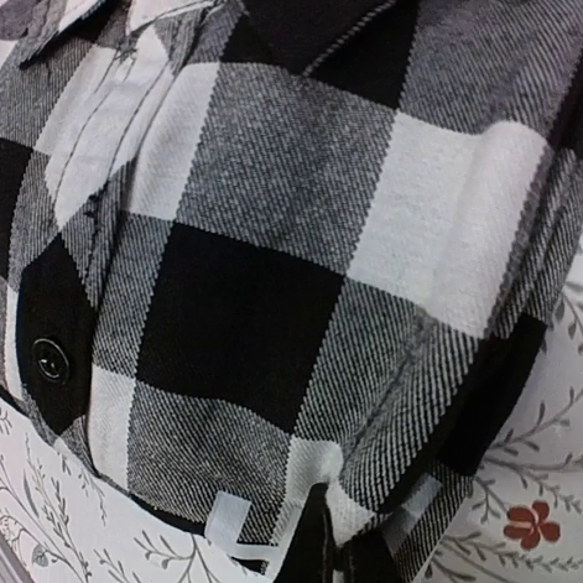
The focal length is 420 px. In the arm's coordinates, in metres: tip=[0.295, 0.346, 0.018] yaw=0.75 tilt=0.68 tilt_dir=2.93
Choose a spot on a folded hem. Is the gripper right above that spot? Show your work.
Folded hem: pixel (259, 529)
Going straight down, the gripper lands at: (354, 485)
Offset right in the image ~ -0.022 m
Offset up in the image ~ -0.012 m
Image right, in the arm's axes = (cos(yaw), sin(yaw)) = (cos(0.75), sin(0.75)) = (0.732, 0.682)
Image up, in the arm's axes = (-sin(yaw), cos(yaw)) = (-0.682, 0.732)
Move = offset right * image right + offset up * image up = -0.022 * (0.732, 0.682) + (-0.012) * (-0.682, 0.732) = (-0.008, -0.024) m
Target = tip + move = (0.295, 0.346) + (-0.008, -0.024) = (0.287, 0.322) m
Length of the move = sqrt((-0.008)**2 + (-0.024)**2) = 0.025 m
Lined up (within 0.02 m)? 0.025 >= 0.02, so no
